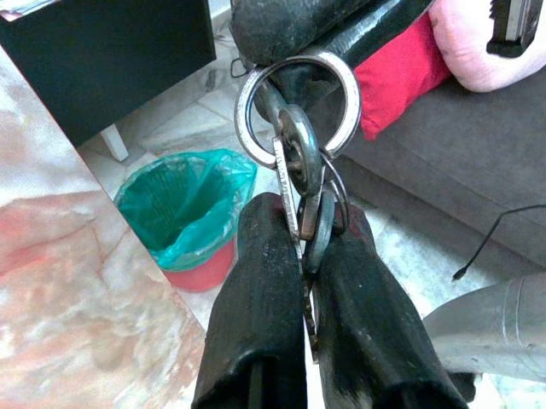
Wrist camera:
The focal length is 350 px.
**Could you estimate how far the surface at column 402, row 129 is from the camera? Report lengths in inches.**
26.2 inches

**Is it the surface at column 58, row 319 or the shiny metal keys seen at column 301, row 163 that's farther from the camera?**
The surface at column 58, row 319

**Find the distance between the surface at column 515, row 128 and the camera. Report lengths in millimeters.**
591 millimeters

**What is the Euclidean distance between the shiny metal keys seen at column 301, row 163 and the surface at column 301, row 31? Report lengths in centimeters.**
2.8 centimeters

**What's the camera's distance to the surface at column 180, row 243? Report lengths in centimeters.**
64.6 centimeters

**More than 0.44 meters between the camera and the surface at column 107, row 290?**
No

